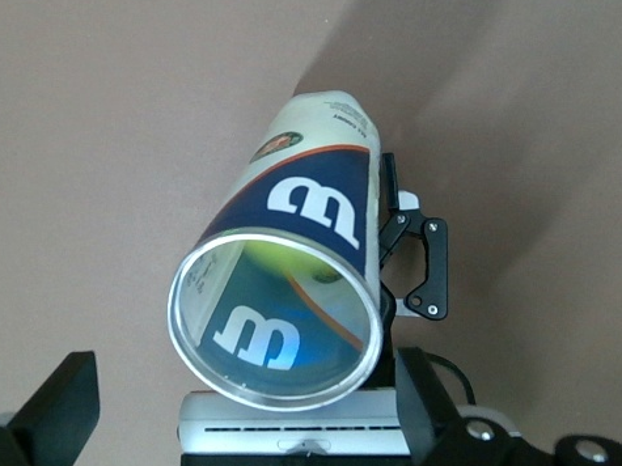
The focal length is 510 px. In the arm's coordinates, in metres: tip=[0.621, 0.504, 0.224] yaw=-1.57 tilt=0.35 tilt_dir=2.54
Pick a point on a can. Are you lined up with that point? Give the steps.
Can: at (242, 299)
Where the gripper would land: (324, 142)
Gap right in the picture ≈ -0.011 m
Gap up in the picture ≈ -0.003 m
Picture right, in the arm's axes = (cos(yaw), sin(yaw)) = (cos(-1.57), sin(-1.57)) = (0.001, -1.000)
Picture up, in the arm's axes = (-sin(yaw), cos(yaw)) = (1.000, 0.001)
Move = gap right × picture right + gap up × picture up = -0.011 × (0.001, -1.000) + (-0.003) × (1.000, 0.001) = (-0.003, 0.011) m
Goal = tip + move = (0.621, 0.504) + (-0.003, 0.011) = (0.618, 0.515) m
Distance to move = √((-0.003)² + 0.011²) = 0.011 m
Lined up (within 0.02 m)? 0.011 < 0.02, so yes
